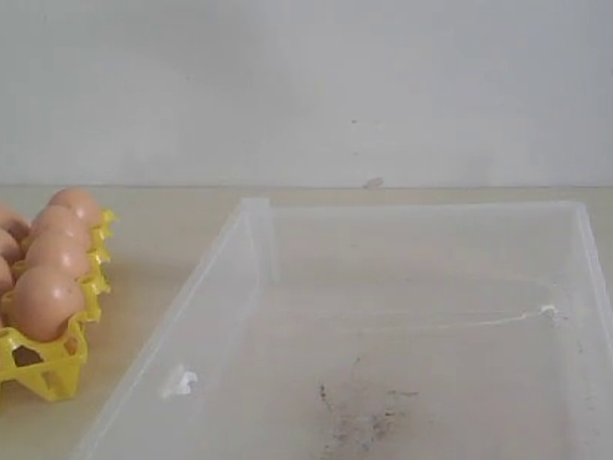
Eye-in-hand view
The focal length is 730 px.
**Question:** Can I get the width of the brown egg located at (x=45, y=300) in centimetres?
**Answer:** 4.6 cm.

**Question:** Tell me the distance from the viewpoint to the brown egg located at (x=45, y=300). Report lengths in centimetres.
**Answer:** 47.0 cm.

